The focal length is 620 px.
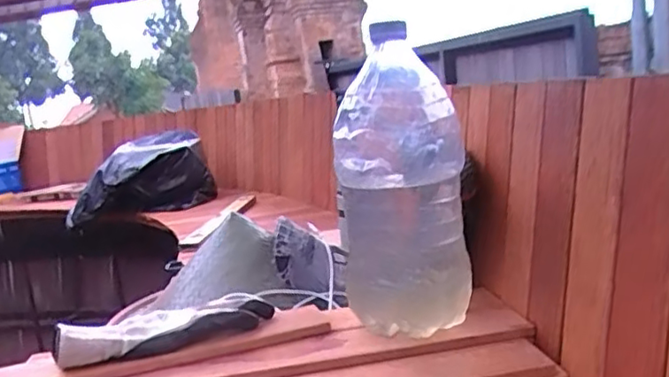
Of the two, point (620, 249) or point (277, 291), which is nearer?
point (620, 249)

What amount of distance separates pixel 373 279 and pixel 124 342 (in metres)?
0.248

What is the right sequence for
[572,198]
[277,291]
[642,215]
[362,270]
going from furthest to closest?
[277,291]
[362,270]
[572,198]
[642,215]

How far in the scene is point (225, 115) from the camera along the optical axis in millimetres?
2544

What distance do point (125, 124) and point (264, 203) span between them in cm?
110.1

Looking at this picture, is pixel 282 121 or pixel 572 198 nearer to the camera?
pixel 572 198

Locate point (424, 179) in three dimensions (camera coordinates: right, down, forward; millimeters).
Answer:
(83, -9, 576)

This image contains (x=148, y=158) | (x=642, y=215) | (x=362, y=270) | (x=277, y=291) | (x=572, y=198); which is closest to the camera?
(x=642, y=215)

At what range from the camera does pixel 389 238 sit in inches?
23.40

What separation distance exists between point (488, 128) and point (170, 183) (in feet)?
5.094

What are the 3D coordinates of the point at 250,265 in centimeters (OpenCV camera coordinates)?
(-11.7, 10.7, 87.1)

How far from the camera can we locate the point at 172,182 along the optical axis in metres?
2.104

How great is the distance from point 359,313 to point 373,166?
0.165m

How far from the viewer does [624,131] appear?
1.501 feet

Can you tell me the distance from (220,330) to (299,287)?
227 millimetres

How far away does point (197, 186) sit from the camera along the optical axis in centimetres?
209.7

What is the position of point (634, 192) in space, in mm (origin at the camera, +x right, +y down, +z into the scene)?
(219, 3, 453)

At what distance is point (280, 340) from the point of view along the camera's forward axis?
2.078ft

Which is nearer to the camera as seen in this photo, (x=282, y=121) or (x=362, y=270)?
(x=362, y=270)

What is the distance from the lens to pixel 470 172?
2.204ft

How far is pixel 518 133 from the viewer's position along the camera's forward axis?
25.61 inches

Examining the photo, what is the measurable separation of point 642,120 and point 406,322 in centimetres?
27.9

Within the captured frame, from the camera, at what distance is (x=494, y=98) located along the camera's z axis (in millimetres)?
674
